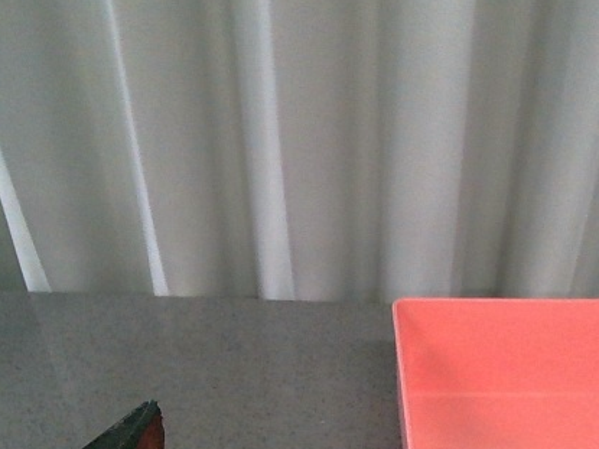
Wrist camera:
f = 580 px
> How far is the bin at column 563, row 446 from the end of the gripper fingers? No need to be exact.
Close to 44 cm.
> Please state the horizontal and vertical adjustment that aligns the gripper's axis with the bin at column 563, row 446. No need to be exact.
You'd move 18 cm to the right and 28 cm down.
